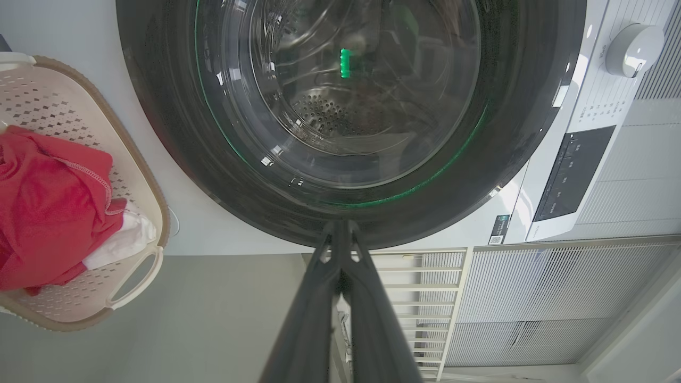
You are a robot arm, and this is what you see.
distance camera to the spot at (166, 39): 26.9 cm
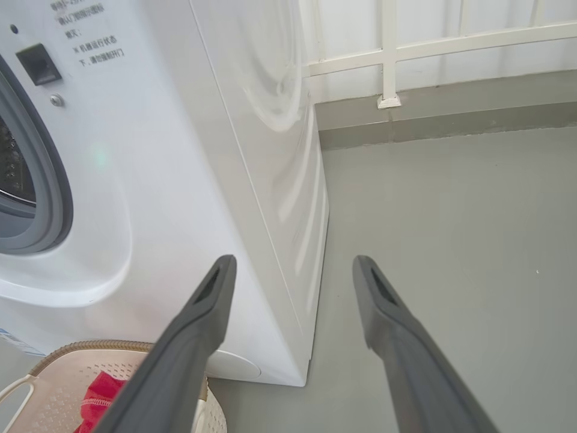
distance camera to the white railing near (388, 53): 90.4 cm
